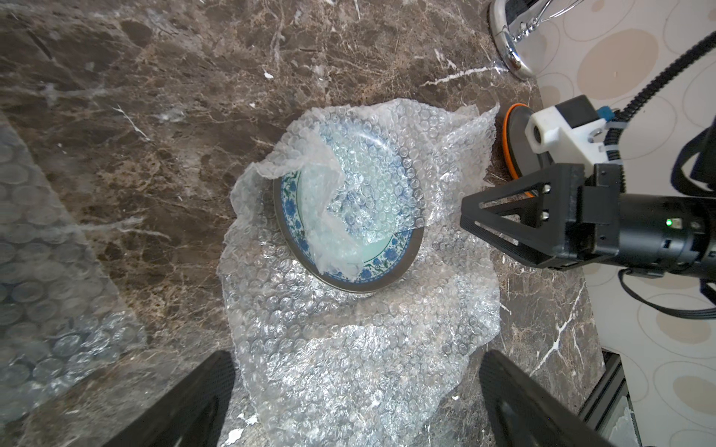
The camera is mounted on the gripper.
**Can you measure the orange plate at x=509, y=147 to pixel x=306, y=358?**
36.6 cm

**Can you measure pixel x=219, y=186 to pixel x=366, y=356?**
17.6 cm

**Can you measure pixel x=570, y=95 to pixel x=248, y=195?**
66.3 cm

**Can you measure pixel x=111, y=396 to pixel x=496, y=163?**
45.6 cm

**How do the orange plate at x=509, y=147 and pixel x=219, y=186 compare, which is closer to the camera?**
pixel x=219, y=186

**In this picture, how far from the camera is pixel x=111, y=396?**
13.8 cm

